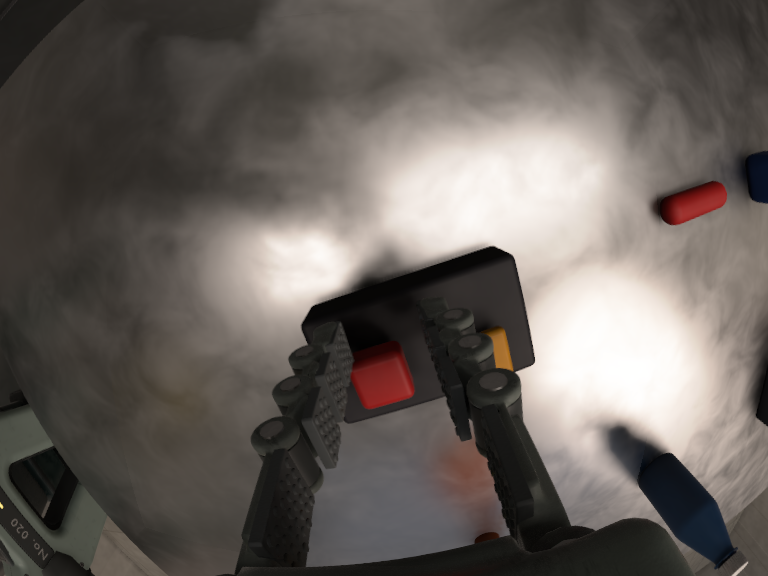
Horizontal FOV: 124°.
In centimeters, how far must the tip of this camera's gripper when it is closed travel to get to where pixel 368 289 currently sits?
6.2

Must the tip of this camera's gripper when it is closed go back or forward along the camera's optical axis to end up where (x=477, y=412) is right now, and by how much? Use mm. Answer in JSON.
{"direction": "back", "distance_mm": 61}

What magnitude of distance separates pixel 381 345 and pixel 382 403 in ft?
0.10

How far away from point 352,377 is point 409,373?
0.093 ft

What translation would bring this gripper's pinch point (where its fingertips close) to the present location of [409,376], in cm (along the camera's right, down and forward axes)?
(1.2, 1.7, 2.2)

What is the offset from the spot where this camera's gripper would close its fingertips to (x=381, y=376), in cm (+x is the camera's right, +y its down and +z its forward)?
(-0.2, 1.6, 1.8)

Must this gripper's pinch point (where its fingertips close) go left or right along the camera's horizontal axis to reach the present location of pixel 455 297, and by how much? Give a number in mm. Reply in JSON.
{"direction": "right", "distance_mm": 36}

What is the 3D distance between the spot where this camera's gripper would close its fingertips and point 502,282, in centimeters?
7.4

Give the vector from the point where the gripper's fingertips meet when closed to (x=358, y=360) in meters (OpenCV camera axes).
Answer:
(-0.013, 0.008, 0.020)

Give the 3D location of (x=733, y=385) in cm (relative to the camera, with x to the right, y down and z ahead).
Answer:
(39.1, 10.9, 24.6)

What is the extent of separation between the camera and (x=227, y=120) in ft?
0.61

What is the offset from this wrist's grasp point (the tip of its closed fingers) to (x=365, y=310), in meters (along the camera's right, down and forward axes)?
(-0.010, -0.015, 0.033)

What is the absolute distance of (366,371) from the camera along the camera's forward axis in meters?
0.16

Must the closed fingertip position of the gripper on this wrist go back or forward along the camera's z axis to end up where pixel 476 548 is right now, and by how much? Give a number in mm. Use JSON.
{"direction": "back", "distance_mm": 108}

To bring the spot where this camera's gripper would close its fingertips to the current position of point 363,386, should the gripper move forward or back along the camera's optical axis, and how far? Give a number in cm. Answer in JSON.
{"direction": "forward", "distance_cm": 1.9}

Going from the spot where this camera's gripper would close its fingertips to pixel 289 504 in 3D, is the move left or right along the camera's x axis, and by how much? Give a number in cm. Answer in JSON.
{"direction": "left", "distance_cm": 2.4}

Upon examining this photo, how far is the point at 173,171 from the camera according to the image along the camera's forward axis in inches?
7.56

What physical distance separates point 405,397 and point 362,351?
3.2 cm

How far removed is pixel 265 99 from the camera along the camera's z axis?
0.18 meters

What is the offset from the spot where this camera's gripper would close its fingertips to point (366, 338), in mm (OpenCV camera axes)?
(-10, 0, 37)
